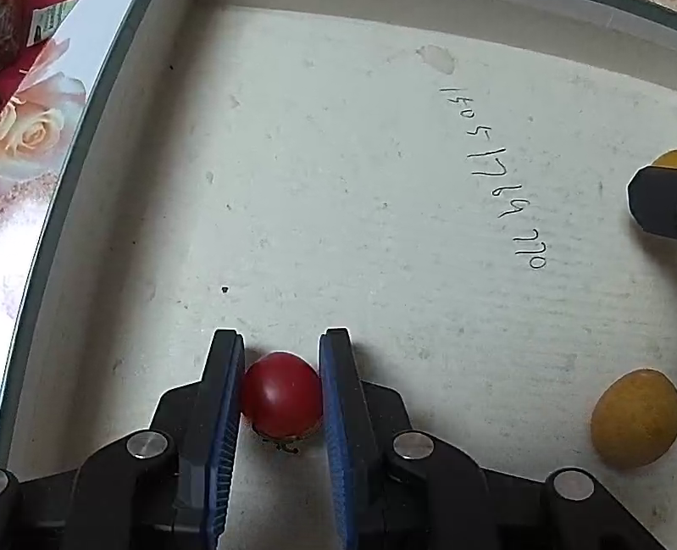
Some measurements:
* **d(the surface at (152, 186), the surface at (215, 451)):** 8.9 centimetres
* **distance between the surface at (675, 447) and the surface at (263, 198):** 14.9 centimetres
* **the surface at (288, 445) depth (from camera):** 12.7 centimetres
* **Distance (the surface at (585, 267), the surface at (376, 379)):** 7.1 centimetres
* **the surface at (675, 447) depth:** 13.3 centimetres
* **more distant: the surface at (263, 198) or the surface at (215, 451):** the surface at (263, 198)
* **camera range to the surface at (152, 186):** 14.4 centimetres
